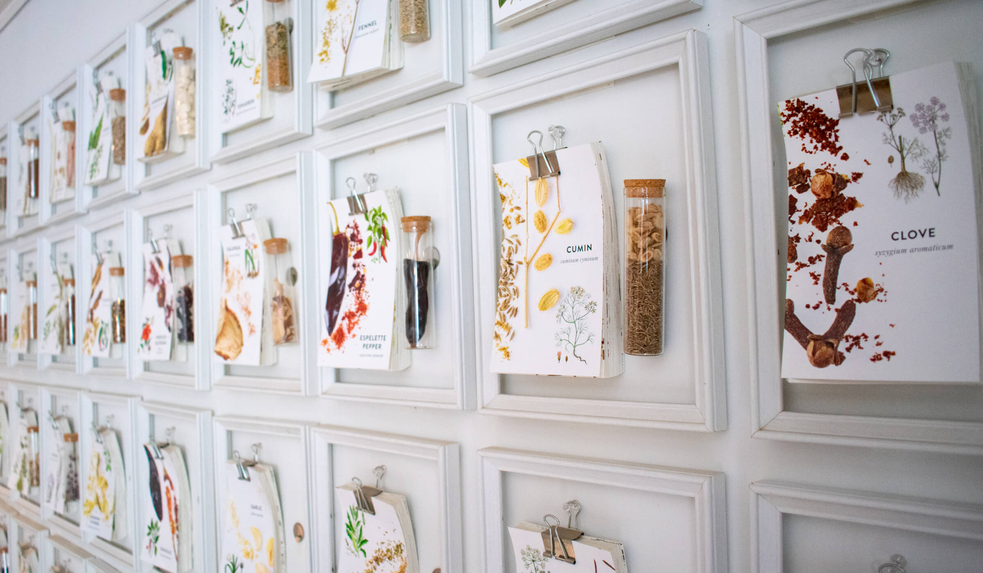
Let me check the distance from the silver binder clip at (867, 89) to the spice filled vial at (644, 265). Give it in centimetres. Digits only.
16.0
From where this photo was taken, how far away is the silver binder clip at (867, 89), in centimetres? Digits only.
45.3
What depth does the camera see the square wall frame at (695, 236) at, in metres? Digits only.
0.513
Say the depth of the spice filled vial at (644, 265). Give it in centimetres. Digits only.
52.1
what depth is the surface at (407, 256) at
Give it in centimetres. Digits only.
68.3
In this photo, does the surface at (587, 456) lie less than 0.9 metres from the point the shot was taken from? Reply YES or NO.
YES.
